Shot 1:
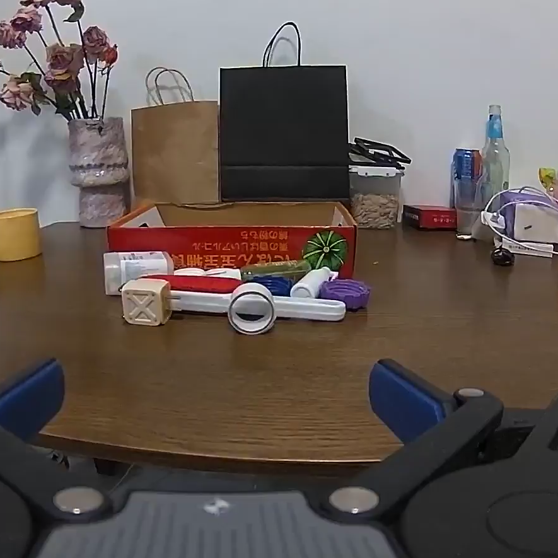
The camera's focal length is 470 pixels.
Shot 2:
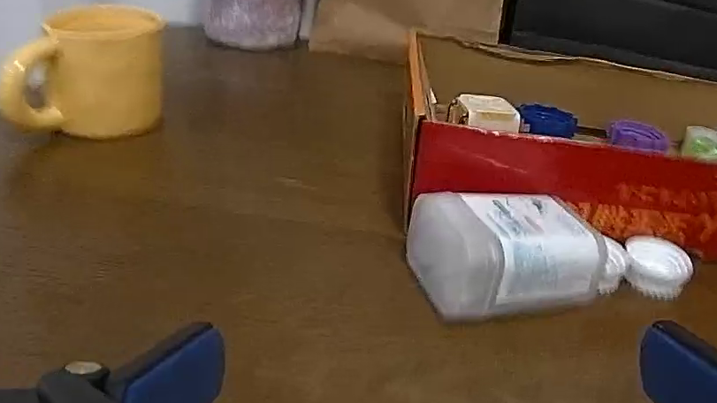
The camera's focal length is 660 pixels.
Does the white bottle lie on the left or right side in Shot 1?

left

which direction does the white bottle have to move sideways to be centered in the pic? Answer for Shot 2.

left

